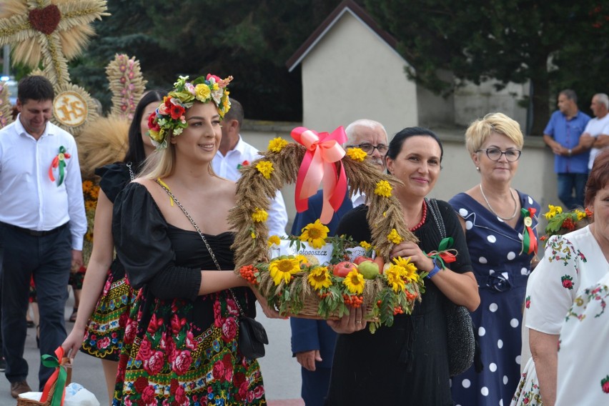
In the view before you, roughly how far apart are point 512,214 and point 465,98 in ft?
37.0

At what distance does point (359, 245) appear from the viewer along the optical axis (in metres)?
3.67

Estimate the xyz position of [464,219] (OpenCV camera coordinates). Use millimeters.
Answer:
(851, 86, 4668)

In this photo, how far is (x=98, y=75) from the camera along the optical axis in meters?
16.5

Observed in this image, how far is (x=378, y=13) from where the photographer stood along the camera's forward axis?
14.0m

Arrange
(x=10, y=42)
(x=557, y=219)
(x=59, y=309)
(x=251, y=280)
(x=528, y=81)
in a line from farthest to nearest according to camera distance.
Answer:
(x=528, y=81), (x=10, y=42), (x=59, y=309), (x=557, y=219), (x=251, y=280)

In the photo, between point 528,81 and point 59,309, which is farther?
point 528,81

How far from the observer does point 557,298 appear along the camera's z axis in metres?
3.07

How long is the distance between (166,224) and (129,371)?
0.62m

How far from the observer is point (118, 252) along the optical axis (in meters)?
3.66

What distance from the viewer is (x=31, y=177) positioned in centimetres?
630

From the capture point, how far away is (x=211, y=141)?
12.0 ft

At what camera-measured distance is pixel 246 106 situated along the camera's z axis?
60.4ft

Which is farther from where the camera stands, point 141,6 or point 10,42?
point 141,6

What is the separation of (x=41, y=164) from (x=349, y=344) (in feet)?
11.4

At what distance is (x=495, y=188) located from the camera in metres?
4.85

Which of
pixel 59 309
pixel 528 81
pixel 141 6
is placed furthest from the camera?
pixel 141 6

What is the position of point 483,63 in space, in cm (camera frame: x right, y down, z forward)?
(257, -200, 1258)

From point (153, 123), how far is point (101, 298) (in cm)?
124

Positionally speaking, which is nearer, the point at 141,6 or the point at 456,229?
the point at 456,229

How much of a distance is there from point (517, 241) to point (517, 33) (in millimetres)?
8126

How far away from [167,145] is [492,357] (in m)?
2.08

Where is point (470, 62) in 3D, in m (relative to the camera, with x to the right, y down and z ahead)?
(2.45, -2.07, 12.92)
